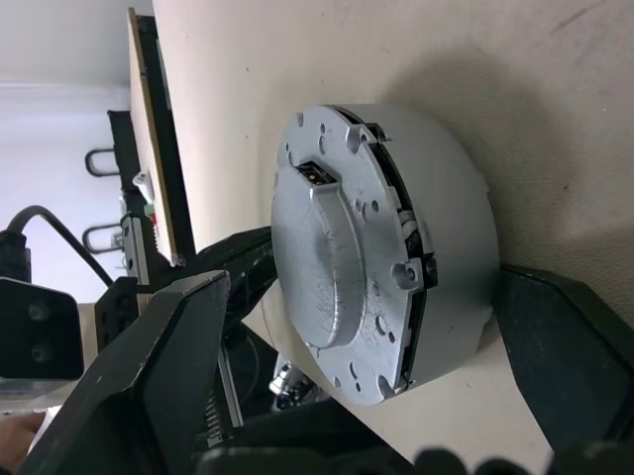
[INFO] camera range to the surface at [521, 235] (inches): 3.6
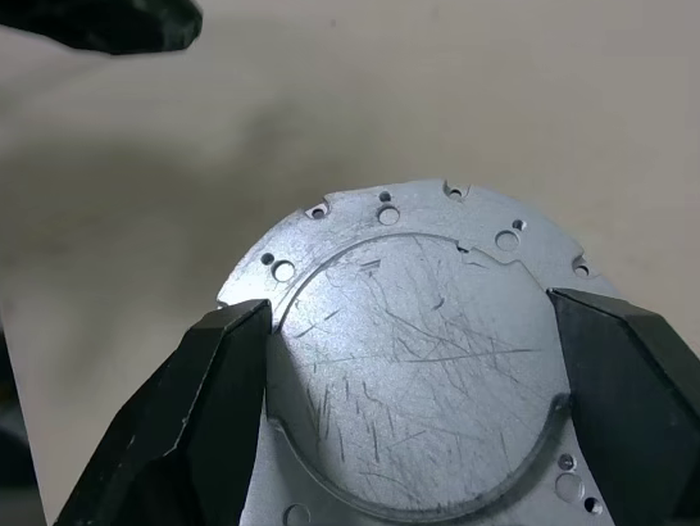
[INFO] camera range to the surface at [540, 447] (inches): 3.5
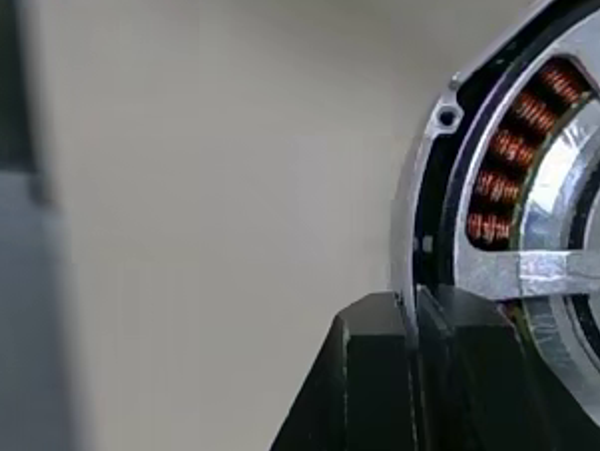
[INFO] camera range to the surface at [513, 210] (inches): 4.0
